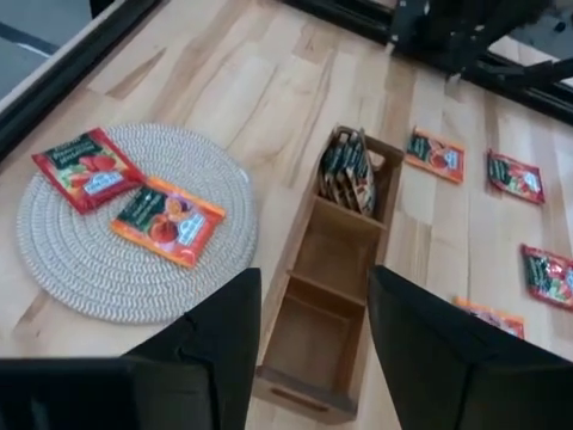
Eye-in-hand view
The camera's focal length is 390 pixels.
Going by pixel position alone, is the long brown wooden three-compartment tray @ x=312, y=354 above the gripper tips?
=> no
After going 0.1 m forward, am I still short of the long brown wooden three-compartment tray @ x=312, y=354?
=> yes
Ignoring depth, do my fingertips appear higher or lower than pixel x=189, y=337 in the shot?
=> higher
